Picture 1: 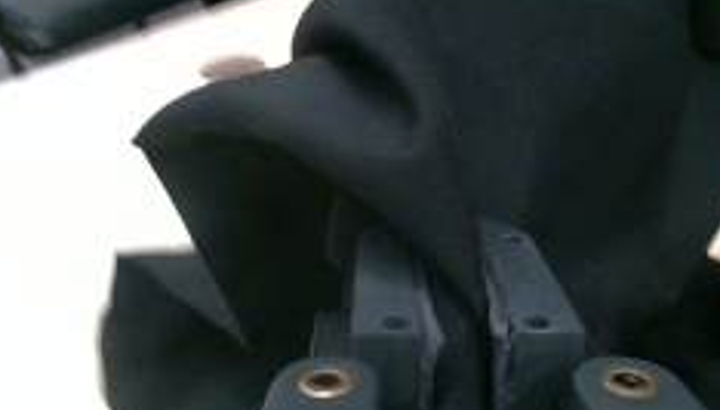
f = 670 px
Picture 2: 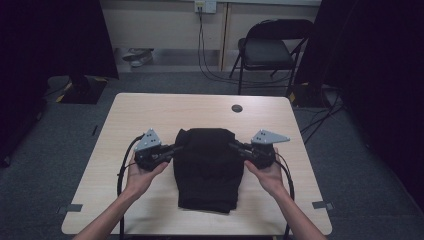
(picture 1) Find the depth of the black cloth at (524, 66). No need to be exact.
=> I'd say 140 millimeters.
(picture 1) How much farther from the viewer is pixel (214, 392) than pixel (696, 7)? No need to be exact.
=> by 69 millimeters
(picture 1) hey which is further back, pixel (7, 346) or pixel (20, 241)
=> It's pixel (20, 241).
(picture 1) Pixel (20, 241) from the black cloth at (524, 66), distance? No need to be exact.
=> Roughly 289 millimeters in a straight line.
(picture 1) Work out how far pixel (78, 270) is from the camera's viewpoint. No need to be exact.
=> I'd say 323 millimeters.
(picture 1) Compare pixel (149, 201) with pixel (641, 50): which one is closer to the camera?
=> Pixel (641, 50) is nearer.
